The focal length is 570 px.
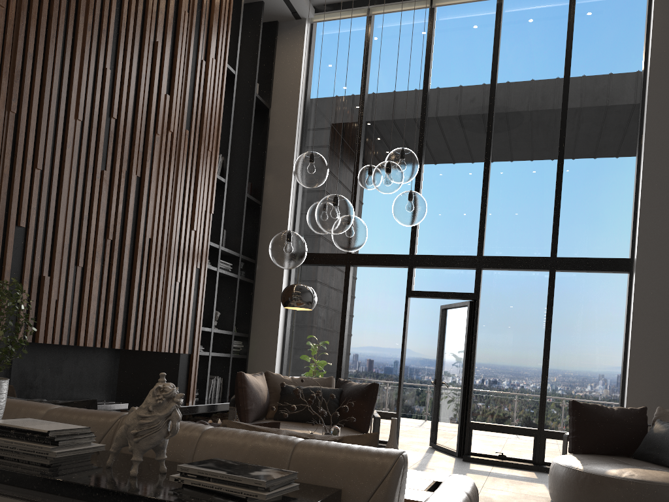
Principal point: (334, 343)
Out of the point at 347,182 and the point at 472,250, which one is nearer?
the point at 472,250

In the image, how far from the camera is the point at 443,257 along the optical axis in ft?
23.7

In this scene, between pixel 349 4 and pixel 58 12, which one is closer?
pixel 58 12

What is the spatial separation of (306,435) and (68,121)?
3812 mm

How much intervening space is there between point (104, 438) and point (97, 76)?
13.1 feet

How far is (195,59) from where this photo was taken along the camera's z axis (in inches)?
237

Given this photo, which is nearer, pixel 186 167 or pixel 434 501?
pixel 434 501

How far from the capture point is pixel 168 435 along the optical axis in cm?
158

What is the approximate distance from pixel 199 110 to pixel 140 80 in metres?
0.96

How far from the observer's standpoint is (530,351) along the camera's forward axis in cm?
692

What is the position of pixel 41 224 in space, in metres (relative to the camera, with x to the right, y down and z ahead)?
(-2.22, -0.91, 4.34)

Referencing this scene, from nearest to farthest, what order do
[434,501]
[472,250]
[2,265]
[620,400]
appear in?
[434,501] < [2,265] < [620,400] < [472,250]

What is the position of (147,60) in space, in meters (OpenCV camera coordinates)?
(-1.74, -2.64, 5.33)

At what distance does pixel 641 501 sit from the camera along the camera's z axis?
4.22m

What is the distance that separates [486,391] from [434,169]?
9.62 feet

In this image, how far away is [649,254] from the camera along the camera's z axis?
6.30 metres

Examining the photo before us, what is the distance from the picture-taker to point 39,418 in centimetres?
204

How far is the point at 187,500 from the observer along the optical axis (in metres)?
1.35

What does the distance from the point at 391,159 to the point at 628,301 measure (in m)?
4.24

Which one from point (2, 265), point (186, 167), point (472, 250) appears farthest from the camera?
point (472, 250)

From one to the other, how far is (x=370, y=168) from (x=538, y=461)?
14.3 feet

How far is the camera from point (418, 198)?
379 cm

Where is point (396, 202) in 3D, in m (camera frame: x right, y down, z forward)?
(0.41, -0.95, 3.83)
